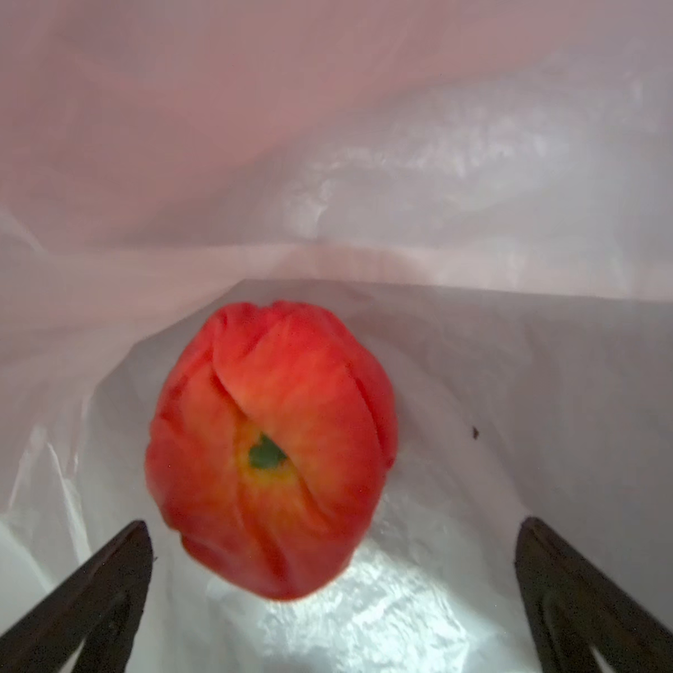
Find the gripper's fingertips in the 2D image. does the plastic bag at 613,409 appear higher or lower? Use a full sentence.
In the 2D image, the plastic bag at 613,409 appears higher than the gripper's fingertips.
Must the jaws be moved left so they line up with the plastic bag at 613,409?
no
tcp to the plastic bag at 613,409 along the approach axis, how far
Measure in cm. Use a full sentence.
In the gripper's forward direction, the gap from the tips to the plastic bag at 613,409 measures 3.4 centimetres.
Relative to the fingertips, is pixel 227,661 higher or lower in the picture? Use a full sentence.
Pixel 227,661 is lower in the picture.
